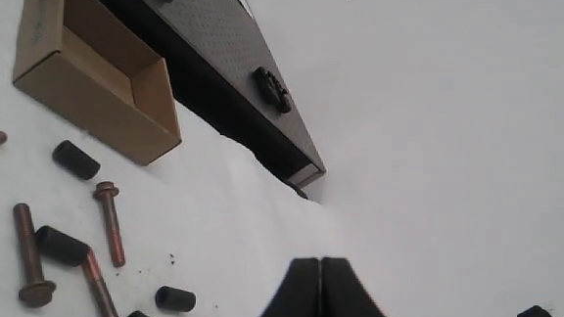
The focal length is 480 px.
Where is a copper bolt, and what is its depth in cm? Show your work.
Location: (108, 191)
Endpoints: (105, 182), (112, 261)
Apparent span = √((112 − 105)² + (261 − 182)²) = 79 px
Physical span ≈ 6.7 cm
Distance = focal length × physical span / apparent span = 480 × 6.7 / 79 = 40.7 cm
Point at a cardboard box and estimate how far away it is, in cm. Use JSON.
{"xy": [114, 94], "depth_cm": 42.6}
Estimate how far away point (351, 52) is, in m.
1.24
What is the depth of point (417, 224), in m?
0.96
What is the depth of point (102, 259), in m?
0.37
